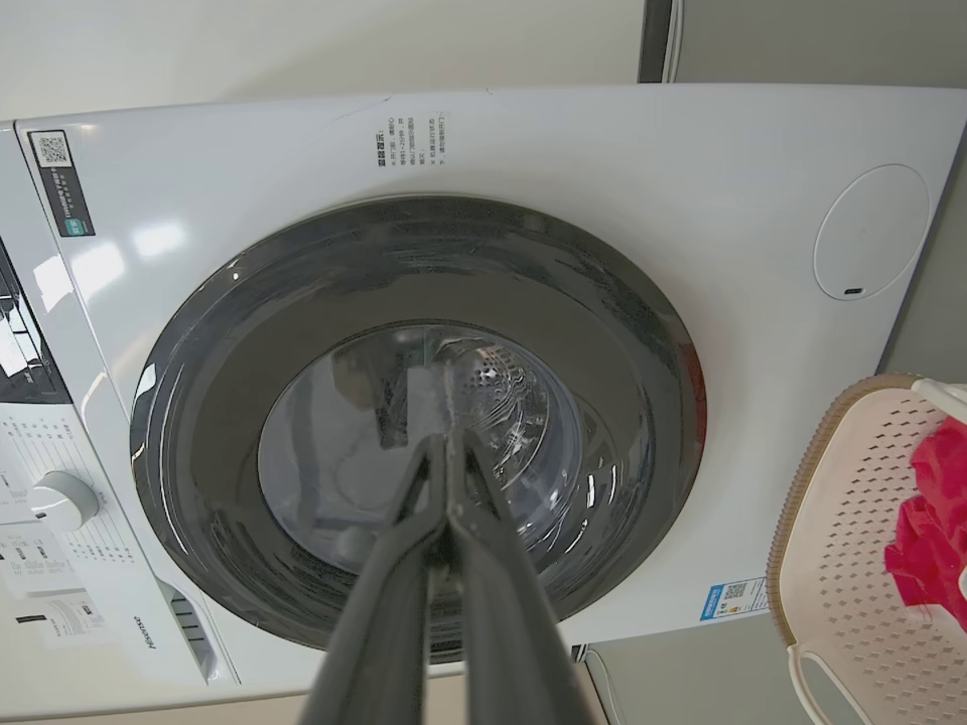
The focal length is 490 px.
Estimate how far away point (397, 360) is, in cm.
46.4
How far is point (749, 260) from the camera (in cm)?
42.9
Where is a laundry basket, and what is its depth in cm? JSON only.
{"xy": [911, 673], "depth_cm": 42.0}
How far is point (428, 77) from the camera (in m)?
0.802
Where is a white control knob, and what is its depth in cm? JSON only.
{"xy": [60, 496], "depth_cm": 46.3}
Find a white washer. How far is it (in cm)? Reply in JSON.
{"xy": [633, 248], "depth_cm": 41.3}
